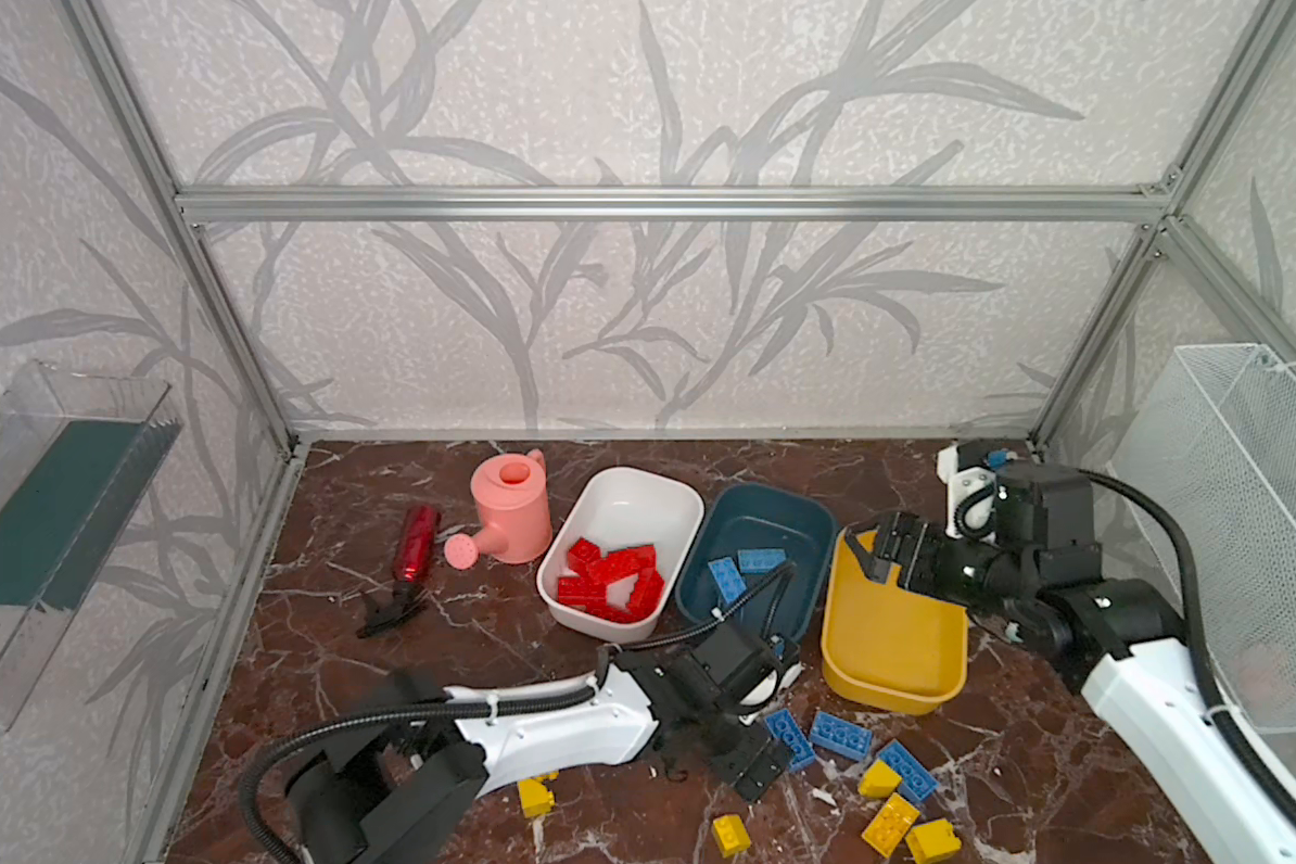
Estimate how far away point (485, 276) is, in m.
1.059
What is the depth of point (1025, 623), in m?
0.574
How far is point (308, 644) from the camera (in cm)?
100.4
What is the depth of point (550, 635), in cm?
101.6
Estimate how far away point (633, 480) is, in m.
1.096
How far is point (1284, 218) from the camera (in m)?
0.828
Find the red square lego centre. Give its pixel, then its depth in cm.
(583, 556), 103.9 cm
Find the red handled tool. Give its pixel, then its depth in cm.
(418, 531), 106.1 cm
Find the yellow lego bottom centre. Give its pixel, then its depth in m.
(732, 837), 0.829 m
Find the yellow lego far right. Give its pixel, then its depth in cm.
(936, 840), 83.0 cm
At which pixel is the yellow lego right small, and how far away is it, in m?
(879, 779), 0.869 m
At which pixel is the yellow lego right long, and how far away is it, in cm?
(886, 830), 84.9 cm
